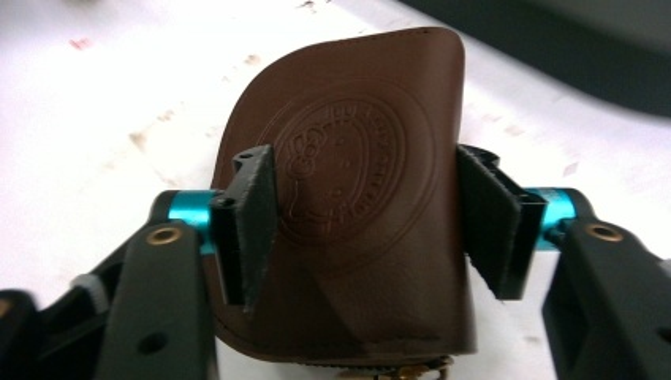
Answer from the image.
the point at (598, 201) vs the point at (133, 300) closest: the point at (133, 300)
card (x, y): not found
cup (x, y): no cup visible
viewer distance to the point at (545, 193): 78 millimeters
